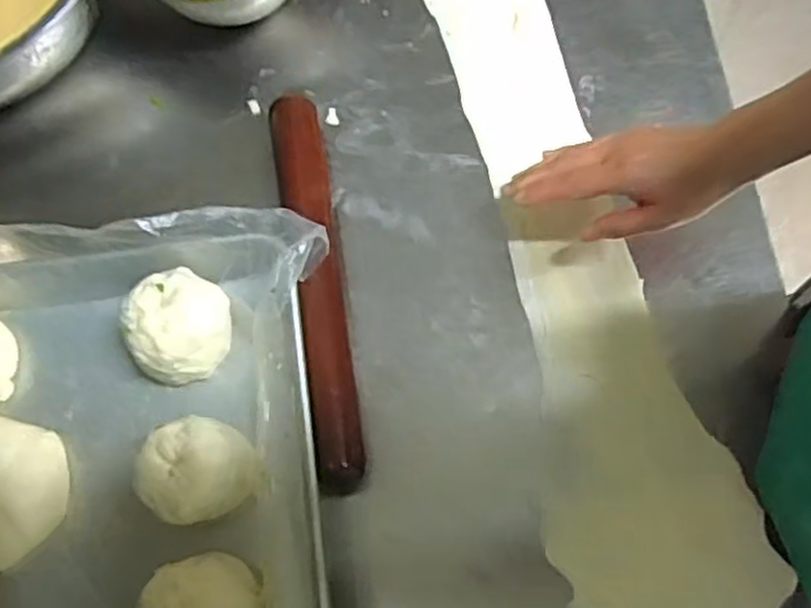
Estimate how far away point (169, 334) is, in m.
0.519
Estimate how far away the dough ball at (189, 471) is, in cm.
52.3
